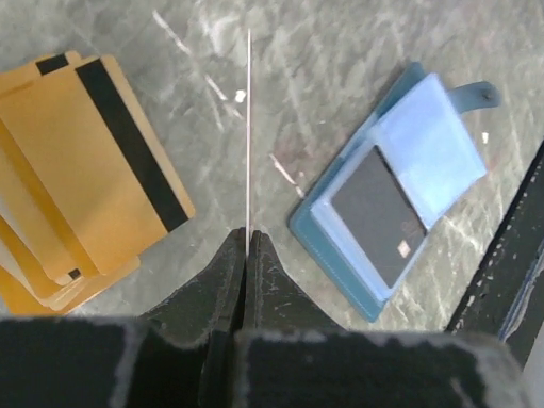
the spot at pixel 341,56 depth value (inches):
11.6
the spot at pixel 230,242 z-depth (inches):
5.0
the spot at pixel 333,87 vs the spot at pixel 449,74 farther:
spot at pixel 449,74
viewer distance to the spot at pixel 379,131 (inches):
11.9
the spot at pixel 341,56 to the spot at pixel 96,188 straight line (inches):
6.9
sensor-to-spot at pixel 537,67 distance (inches):
17.3
depth to the spot at pixel 96,188 (inches):
8.0
